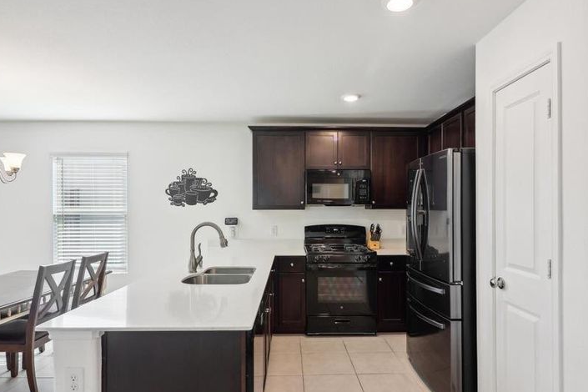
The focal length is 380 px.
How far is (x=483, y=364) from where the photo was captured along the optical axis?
221cm

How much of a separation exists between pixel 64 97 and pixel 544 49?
3.85 meters

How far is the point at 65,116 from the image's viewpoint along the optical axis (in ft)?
14.5

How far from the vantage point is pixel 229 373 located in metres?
1.63

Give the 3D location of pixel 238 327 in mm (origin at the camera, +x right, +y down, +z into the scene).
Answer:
(-231, 559, 1583)

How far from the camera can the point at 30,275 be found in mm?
3582

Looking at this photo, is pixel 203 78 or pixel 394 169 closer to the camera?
pixel 203 78

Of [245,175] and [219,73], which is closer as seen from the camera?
[219,73]

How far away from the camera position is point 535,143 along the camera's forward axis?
5.92ft

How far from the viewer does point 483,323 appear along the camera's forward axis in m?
2.20

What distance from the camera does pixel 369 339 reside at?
3888 mm

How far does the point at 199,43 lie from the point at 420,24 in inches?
54.0

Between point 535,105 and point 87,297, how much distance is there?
12.2 feet

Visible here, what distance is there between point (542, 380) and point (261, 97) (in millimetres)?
3030

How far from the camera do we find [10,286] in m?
3.11

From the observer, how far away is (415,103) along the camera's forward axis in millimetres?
3792

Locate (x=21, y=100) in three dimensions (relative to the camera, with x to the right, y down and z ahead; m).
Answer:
(-2.62, -0.91, 3.80)

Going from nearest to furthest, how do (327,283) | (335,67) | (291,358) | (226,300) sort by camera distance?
1. (226,300)
2. (335,67)
3. (291,358)
4. (327,283)

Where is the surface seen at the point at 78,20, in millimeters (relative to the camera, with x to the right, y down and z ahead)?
(-1201, -980, 2222)

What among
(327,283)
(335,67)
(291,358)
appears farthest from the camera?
(327,283)

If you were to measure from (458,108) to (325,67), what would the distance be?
1.42 m

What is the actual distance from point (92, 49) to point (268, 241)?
8.91 ft

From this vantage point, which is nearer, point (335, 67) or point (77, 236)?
point (335, 67)
